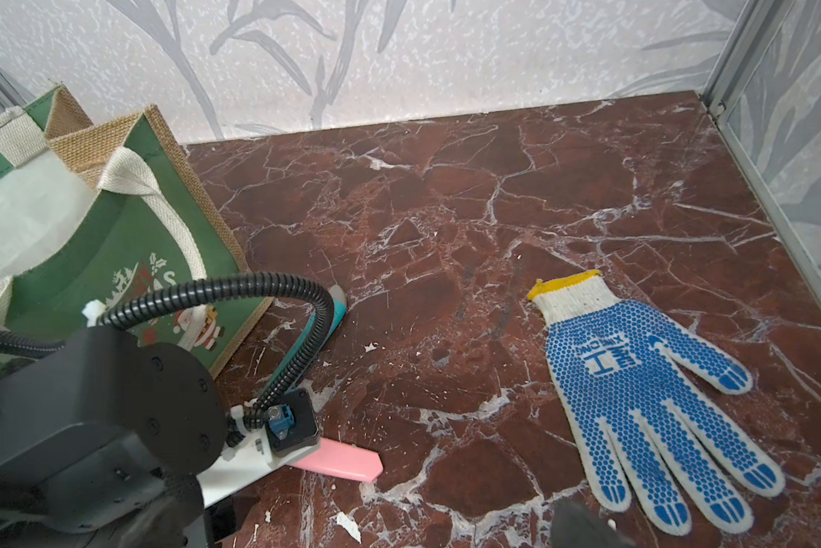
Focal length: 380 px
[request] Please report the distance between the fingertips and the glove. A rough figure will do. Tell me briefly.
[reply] The glove sits 32 cm from the gripper's fingertips.
